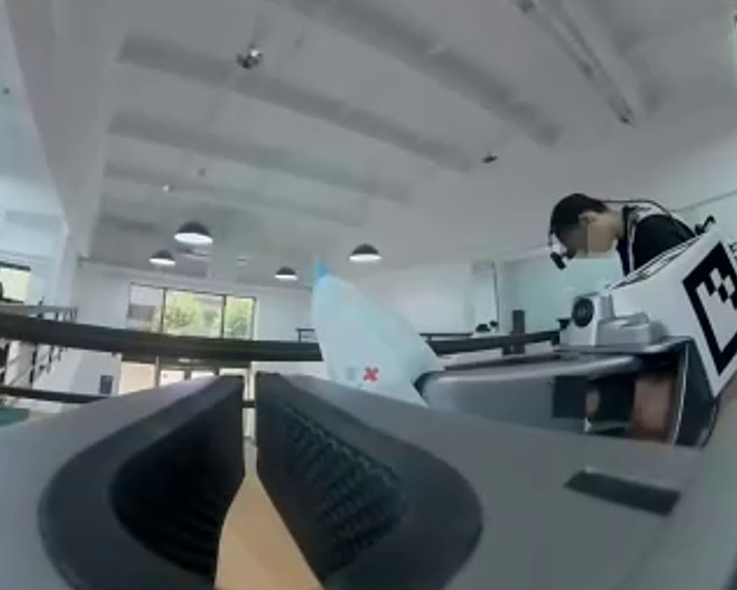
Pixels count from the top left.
Prompt: which is deeper the point at (290, 38) or the point at (341, 239)
(a) the point at (341, 239) (b) the point at (290, 38)
Response: a

Prompt: Checking: how far is the point at (409, 1) from my camera right now?
(a) 3.82 m (b) 2.40 m (c) 1.51 m
Response: b

Prompt: Which object has the greater depth, the point at (339, 159) or the point at (413, 367)?
(a) the point at (413, 367) (b) the point at (339, 159)
Response: b

Prompt: How far from the camera would you say the point at (514, 299) is?
(a) 6.43 m (b) 3.01 m
Response: a

Prompt: Depth of the point at (339, 197) from the viewer?
(a) 2.85 m (b) 6.05 m
Response: b

